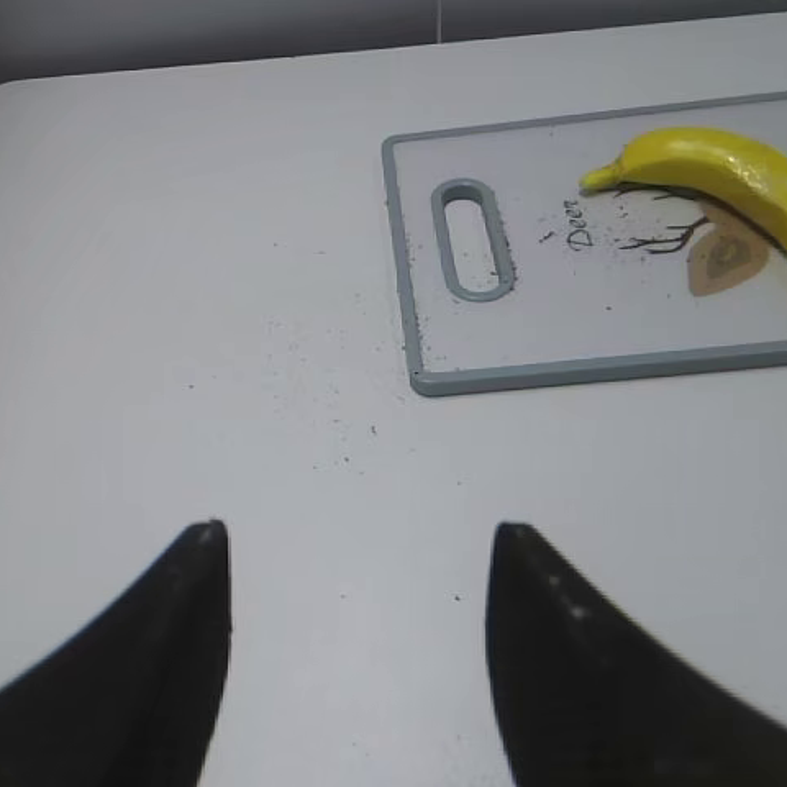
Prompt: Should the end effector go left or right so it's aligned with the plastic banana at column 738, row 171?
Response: The side of the gripper that the plastic banana at column 738, row 171 is on is the right.

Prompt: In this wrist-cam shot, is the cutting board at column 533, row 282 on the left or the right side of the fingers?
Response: From the hand's current position, the cutting board at column 533, row 282 is to the right.

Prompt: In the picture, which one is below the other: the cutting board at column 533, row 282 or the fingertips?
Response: In the picture, the fingertips are below the cutting board at column 533, row 282.

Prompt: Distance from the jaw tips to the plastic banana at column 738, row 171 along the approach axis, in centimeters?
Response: For the fingertips to be even with the plastic banana at column 738, row 171, the arm must advance 37.0 cm.

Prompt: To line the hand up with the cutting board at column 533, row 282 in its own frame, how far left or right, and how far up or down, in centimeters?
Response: To center the cutting board at column 533, row 282 on the tool axis, the gripper moves 10.3 cm right and 4.2 cm down.

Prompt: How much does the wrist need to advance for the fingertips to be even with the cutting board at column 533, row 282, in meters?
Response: Moving straight along its axis, the tool tip reaches the level of the cutting board at column 533, row 282 after 0.345 m.

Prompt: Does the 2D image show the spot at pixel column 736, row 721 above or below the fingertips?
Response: The spot at pixel column 736, row 721 appears below the fingertips in the 2D image.

